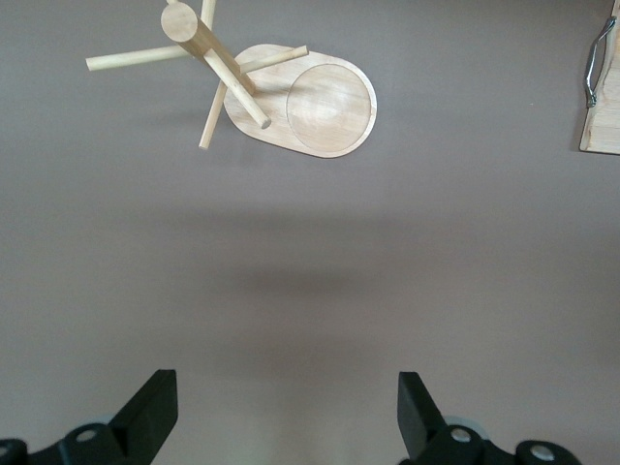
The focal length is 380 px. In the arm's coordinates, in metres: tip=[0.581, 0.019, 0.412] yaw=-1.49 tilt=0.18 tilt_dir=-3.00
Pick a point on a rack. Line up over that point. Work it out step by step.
Rack: at (214, 58)
Going straight down, the gripper lands at: (302, 205)
Gap right in the image ≈ -0.061 m
Gap up in the image ≈ 0.161 m
Image right, in the arm's axes = (cos(yaw), sin(yaw)) = (cos(-1.49), sin(-1.49)) = (0.081, -0.997)
Image up, in the arm's axes = (-sin(yaw), cos(yaw)) = (0.997, 0.081)
Move = gap right × image right + gap up × image up = -0.061 × (0.081, -0.997) + 0.161 × (0.997, 0.081) = (0.156, 0.074) m
Goal = tip + move = (0.581, 0.019) + (0.156, 0.074) = (0.737, 0.093) m
Length of the move = √(0.156² + 0.074²) = 0.173 m
Lined up before the move (within 0.02 m)? 0.173 ≥ 0.02, so no
